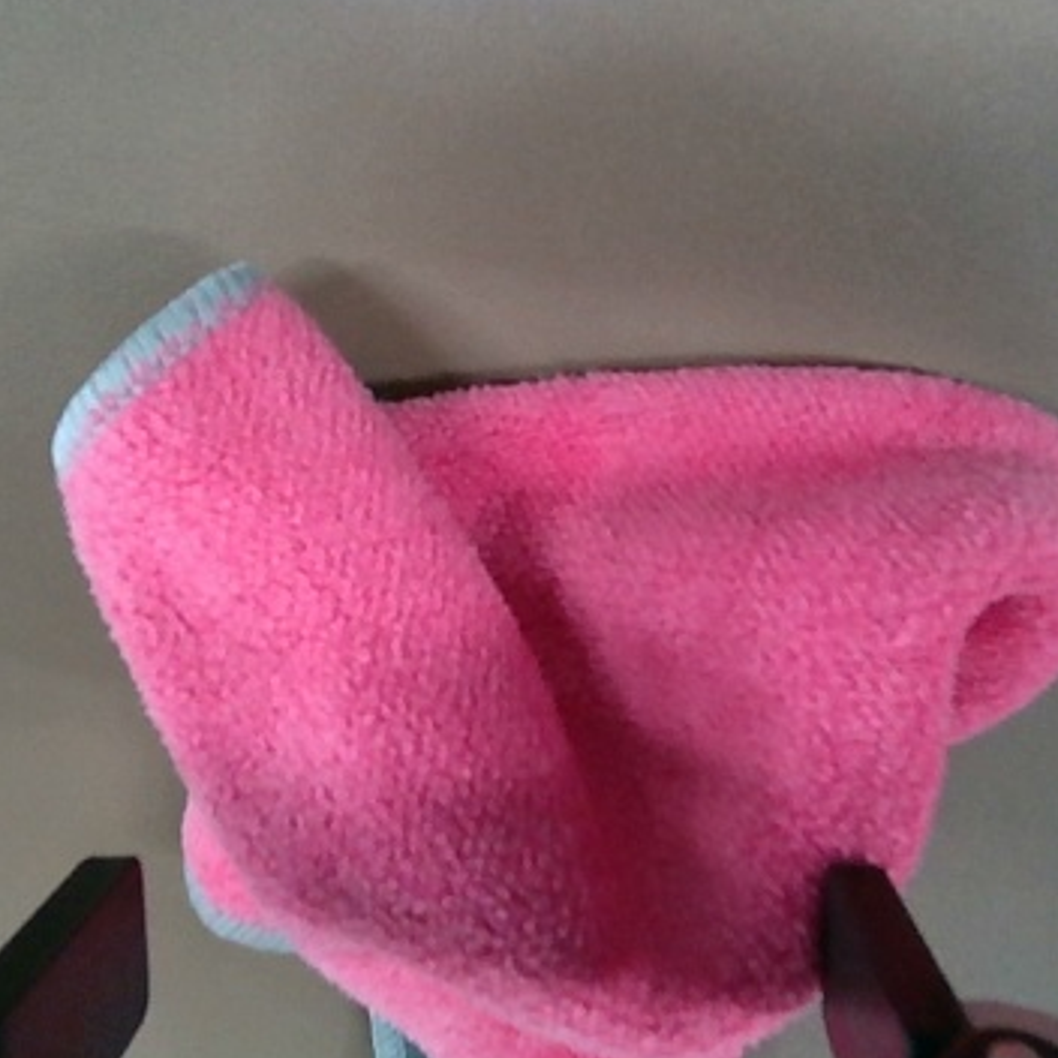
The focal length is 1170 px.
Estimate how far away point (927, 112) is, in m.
0.162
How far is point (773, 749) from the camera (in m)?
0.147
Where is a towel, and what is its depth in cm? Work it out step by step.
Position in the image: (536, 680)
Edge pixels: (144, 328), (914, 859)
Apparent size = √((914 - 144)² + (859 - 328)²) = 935 px
Actual size ≈ 11.6 cm
Depth = focal length · actual size / apparent size = 1170 · 11.6 / 935 = 14.5 cm
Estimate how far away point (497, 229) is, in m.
0.169
